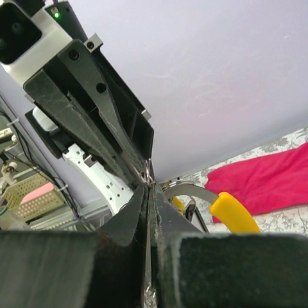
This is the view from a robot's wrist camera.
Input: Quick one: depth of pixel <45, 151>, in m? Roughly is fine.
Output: It's roughly 0.78m from the lens.
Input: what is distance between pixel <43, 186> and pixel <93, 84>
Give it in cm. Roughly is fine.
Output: Just about 98cm.
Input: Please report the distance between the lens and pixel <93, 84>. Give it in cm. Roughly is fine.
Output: Its depth is about 19cm.
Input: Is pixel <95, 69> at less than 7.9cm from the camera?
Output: No
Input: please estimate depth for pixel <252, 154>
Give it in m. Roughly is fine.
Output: It's about 0.79m away.
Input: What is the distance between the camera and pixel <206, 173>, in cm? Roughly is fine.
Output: Roughly 80cm from the viewpoint.
